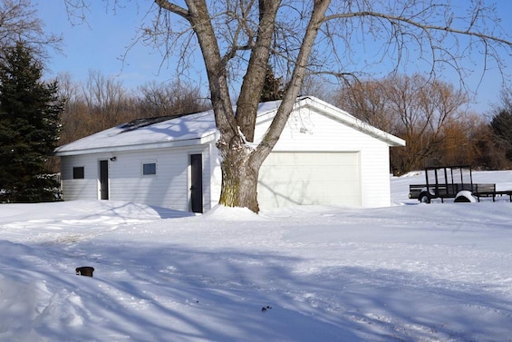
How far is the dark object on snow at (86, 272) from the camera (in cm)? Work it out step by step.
Edge pixels: (75, 269), (93, 272)
Real span ≈ 20.9 cm
Apparent span = √((93 - 75)² + (272 - 269)²) = 18 px
Focal length ≈ 650 px
Distance = focal length × real span / apparent span = 650 × 20.9 / 18 = 754.7 cm
